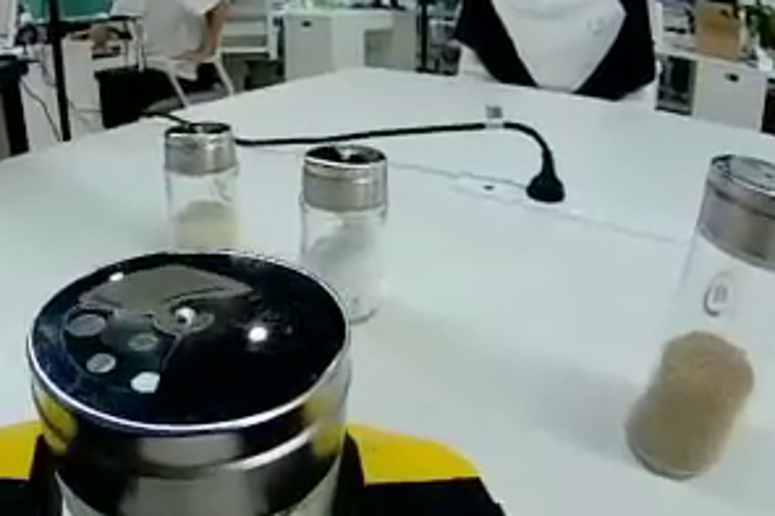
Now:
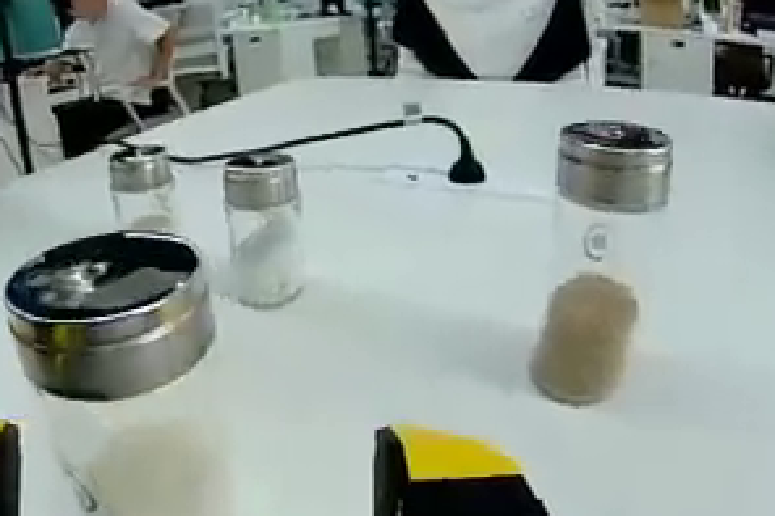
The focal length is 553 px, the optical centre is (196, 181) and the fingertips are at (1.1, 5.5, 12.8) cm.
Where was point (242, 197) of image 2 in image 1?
[321, 195]
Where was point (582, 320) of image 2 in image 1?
[696, 384]
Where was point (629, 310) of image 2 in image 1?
[744, 377]
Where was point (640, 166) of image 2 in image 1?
out of view
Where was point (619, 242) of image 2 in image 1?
[741, 299]
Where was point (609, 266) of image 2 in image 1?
[724, 324]
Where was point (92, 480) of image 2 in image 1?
out of view
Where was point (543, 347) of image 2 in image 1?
[645, 407]
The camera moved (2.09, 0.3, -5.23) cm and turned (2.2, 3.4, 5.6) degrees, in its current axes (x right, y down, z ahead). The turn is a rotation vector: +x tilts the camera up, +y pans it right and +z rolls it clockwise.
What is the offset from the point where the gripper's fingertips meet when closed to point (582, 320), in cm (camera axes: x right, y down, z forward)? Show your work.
Match in image 1: (696, 384)
Lens distortion: too large to triangulate
Depth ≈ 19.0 cm
Right of the camera ≈ 16.6 cm
Down from the camera ≈ 6.0 cm
Offset = (right, down, depth) − fingertips = (16.6, 6.0, 19.0) − (1.1, 5.5, 12.8) = (15.5, 0.5, 6.2) cm
Would closing now pinch that exact spot? no
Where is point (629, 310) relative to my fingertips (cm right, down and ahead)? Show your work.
Match in image 1: (744, 377)
Lens distortion: too large to triangulate
Depth ≈ 17.7 cm
Right of the camera ≈ 18.4 cm
Down from the camera ≈ 5.5 cm
Offset = (right, down, depth) − fingertips = (18.4, 5.5, 17.7) − (1.1, 5.5, 12.8) = (17.3, 0.0, 4.9) cm
Would closing now pinch that exact spot? no
